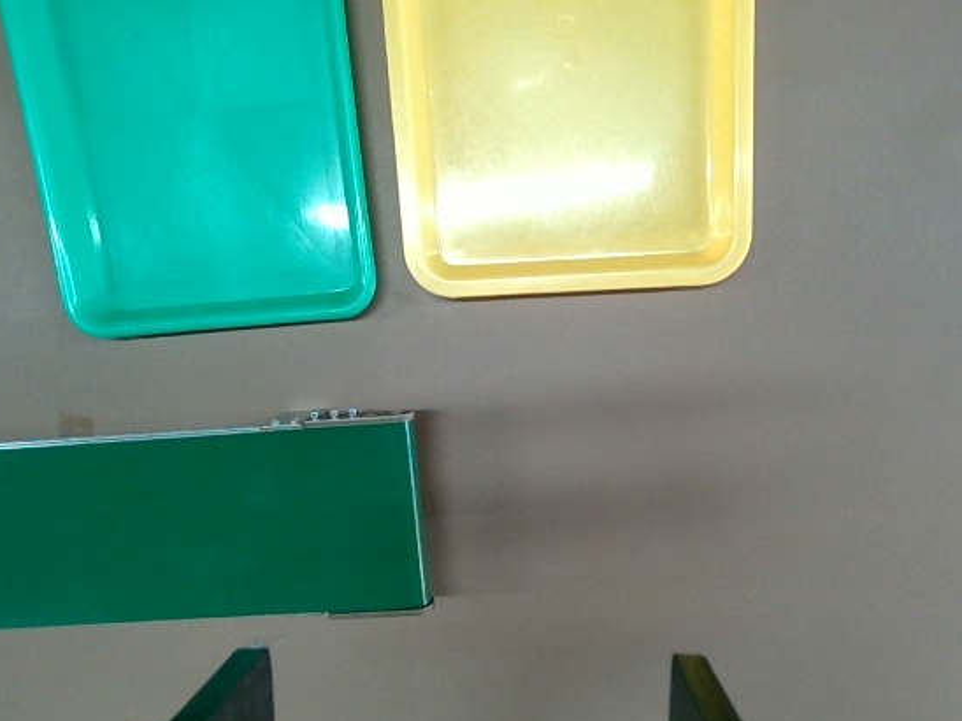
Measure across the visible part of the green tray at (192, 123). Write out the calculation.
Real size ≈ 25.1 cm
Opposite edges: (36, 172), (358, 142)
Size in pixels = √((358 − 36)² + (172 − 142)²) = 323 px
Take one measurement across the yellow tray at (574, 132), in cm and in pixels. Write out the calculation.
Real size ≈ 26.6 cm
Opposite edges: (397, 149), (752, 149)
Size in pixels = 752 − 397 = 355 px
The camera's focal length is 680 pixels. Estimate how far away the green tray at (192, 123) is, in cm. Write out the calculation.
Depth = focal length × real size ÷ size in pixels = 680 × 25.1 ÷ 323 = 52.8 cm
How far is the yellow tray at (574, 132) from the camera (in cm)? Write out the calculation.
Depth = focal length × real size ÷ size in pixels = 680 × 26.6 ÷ 355 = 51.0 cm
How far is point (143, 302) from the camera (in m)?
0.560
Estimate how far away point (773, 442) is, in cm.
57.1
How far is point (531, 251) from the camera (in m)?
0.546
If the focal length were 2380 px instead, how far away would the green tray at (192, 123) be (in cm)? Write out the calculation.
Depth = focal length × real size ÷ size in pixels = 2380 × 25.1 ÷ 323 = 184.9 cm
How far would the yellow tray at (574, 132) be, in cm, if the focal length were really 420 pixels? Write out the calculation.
Depth = focal length × real size ÷ size in pixels = 420 × 26.6 ÷ 355 = 31.5 cm
